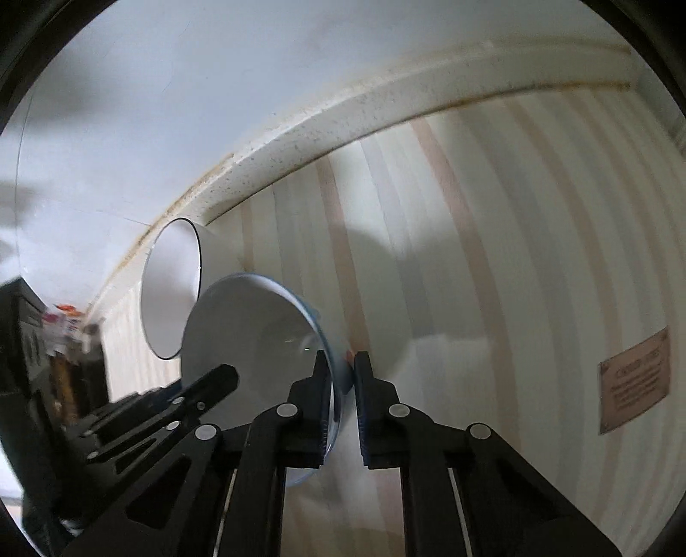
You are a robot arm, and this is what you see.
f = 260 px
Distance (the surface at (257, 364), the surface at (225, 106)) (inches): 6.9
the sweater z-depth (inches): No sweater in this image.
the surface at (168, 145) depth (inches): 5.6
